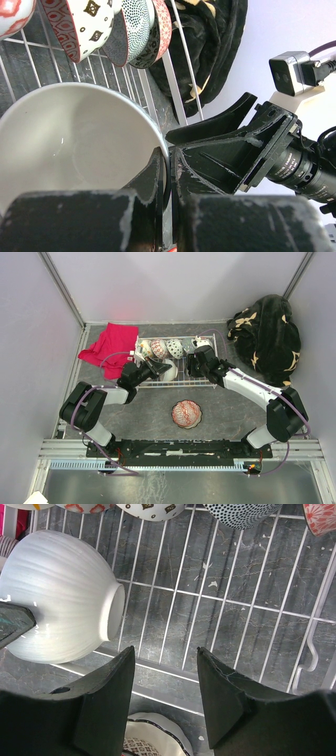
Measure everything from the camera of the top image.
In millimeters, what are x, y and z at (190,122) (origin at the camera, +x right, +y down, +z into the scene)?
(73, -12, 785)

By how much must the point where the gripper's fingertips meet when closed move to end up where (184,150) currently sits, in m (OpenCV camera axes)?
(0.016, 0.006, 0.058)

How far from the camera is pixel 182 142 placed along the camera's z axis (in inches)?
10.29

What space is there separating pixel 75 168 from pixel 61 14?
170mm

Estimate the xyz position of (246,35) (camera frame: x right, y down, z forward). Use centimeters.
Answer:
(24.6, -29.2, 66.2)

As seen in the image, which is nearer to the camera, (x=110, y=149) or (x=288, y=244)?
(x=288, y=244)

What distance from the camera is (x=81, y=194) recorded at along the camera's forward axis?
0.111 ft

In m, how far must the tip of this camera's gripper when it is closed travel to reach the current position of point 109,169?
0.059

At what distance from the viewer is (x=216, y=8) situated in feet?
1.561

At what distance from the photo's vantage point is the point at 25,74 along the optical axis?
22.1 centimetres

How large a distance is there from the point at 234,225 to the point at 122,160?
15.1 centimetres

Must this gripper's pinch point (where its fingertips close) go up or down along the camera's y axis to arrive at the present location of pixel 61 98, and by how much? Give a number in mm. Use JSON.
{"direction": "up", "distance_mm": 37}

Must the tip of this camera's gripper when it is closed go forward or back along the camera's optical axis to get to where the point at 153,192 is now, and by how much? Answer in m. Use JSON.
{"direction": "back", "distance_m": 0.075}

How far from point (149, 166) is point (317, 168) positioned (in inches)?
8.25

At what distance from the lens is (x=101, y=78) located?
344mm

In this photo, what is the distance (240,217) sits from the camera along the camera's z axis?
1.23 inches

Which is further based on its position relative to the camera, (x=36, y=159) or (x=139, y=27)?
(x=139, y=27)

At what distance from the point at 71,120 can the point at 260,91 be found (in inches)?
25.99

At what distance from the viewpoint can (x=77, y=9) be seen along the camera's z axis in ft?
0.460

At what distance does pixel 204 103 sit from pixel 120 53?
1.294 ft

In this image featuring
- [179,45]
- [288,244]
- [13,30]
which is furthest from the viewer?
[179,45]

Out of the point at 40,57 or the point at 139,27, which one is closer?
the point at 139,27

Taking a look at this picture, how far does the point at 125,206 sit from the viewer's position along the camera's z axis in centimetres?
3.8

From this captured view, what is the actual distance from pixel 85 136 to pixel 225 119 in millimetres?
164

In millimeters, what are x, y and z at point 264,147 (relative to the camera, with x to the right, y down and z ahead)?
(88, 20, 193)

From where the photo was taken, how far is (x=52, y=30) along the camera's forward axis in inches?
10.48

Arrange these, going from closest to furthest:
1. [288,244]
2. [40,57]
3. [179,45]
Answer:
1. [288,244]
2. [40,57]
3. [179,45]
